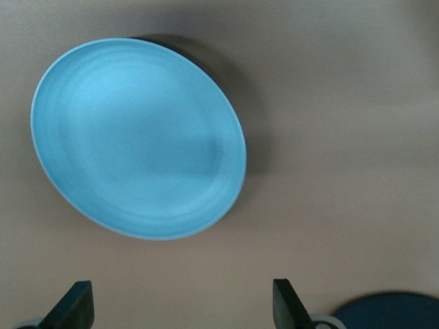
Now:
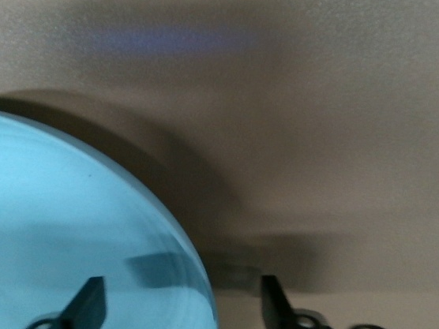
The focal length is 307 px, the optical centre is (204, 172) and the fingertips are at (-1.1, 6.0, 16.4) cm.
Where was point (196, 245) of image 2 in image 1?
[244, 134]
